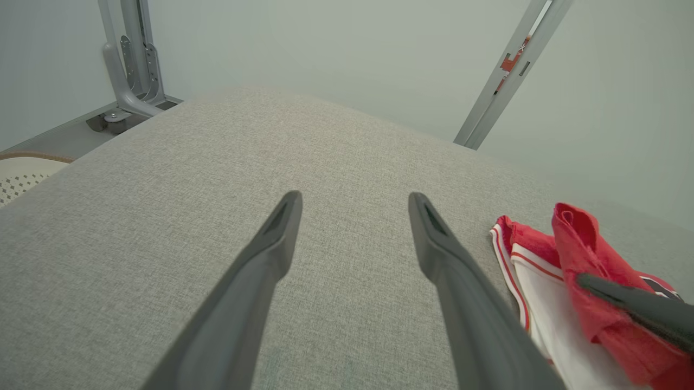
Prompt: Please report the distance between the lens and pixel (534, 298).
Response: Around 226 millimetres.

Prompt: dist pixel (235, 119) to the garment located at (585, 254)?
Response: Around 393 millimetres.

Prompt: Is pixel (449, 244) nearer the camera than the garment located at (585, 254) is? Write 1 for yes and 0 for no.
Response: 1

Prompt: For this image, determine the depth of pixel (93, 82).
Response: Around 698 millimetres.

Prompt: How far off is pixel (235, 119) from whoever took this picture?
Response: Around 352 millimetres.

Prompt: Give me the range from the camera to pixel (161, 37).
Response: Around 777 millimetres.

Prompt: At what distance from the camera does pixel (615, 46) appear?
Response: Around 554 millimetres.

